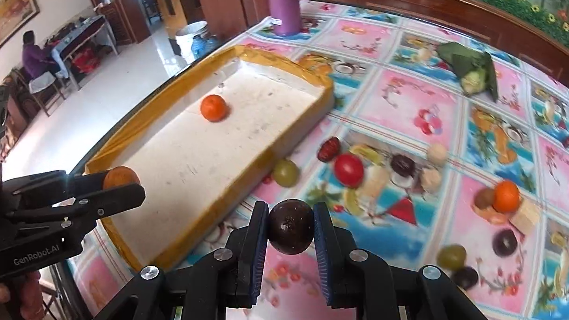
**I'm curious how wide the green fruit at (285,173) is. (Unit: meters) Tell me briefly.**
The width across the green fruit at (285,173) works out to 0.025 meters.

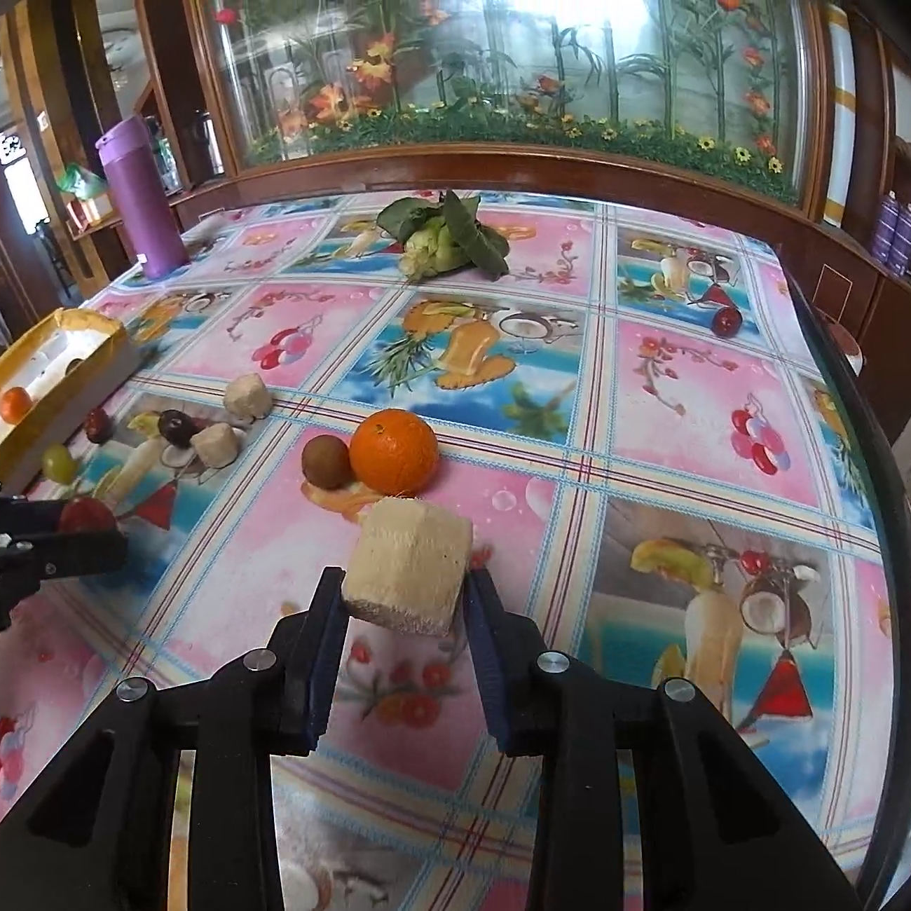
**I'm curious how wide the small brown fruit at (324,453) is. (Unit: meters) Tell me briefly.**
The width across the small brown fruit at (324,453) works out to 0.020 meters.

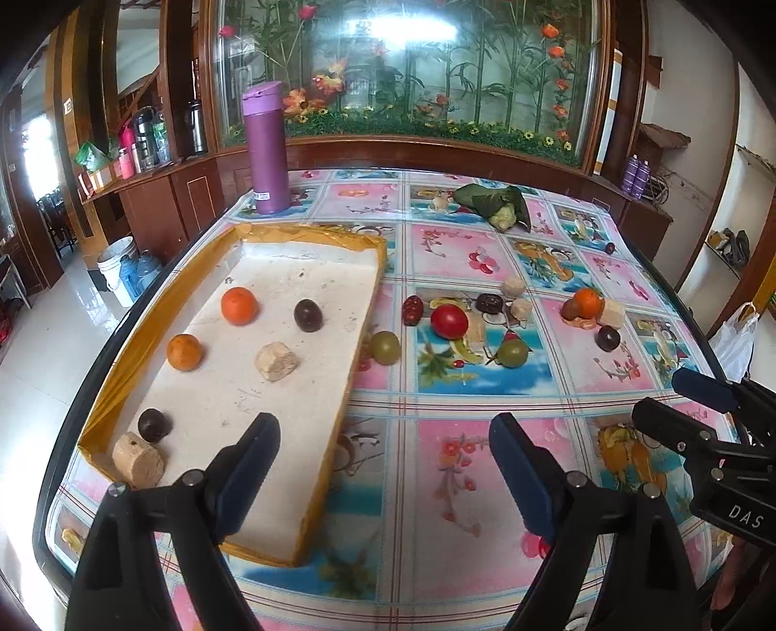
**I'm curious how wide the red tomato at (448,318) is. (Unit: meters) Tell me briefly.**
The width across the red tomato at (448,318) works out to 0.032 meters.

